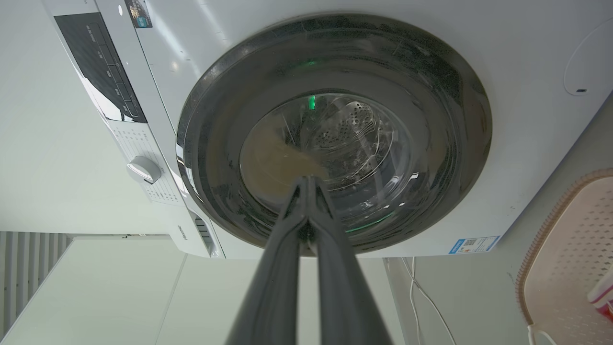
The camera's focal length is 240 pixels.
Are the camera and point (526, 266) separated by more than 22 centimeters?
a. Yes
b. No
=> a
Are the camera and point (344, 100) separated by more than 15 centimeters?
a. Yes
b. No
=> a
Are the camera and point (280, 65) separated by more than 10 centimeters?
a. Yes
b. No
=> a
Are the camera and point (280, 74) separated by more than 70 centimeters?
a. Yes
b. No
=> b
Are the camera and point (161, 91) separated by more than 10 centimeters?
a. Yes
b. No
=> a
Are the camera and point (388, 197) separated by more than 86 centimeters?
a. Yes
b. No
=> b
